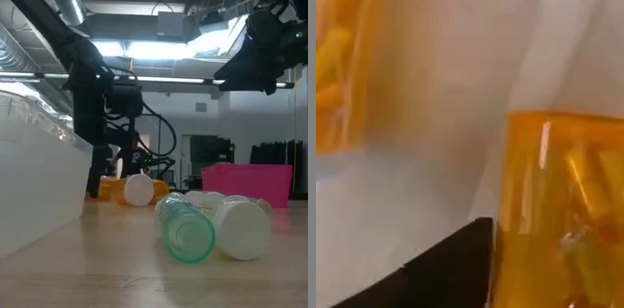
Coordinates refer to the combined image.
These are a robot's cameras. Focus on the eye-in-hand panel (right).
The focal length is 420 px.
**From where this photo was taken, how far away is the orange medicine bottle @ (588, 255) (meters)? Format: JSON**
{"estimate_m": 0.082}

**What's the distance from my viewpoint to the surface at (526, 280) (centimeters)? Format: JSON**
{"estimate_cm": 8.7}

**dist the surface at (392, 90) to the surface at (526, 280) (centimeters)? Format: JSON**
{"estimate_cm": 6.9}

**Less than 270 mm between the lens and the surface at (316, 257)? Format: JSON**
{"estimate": true}

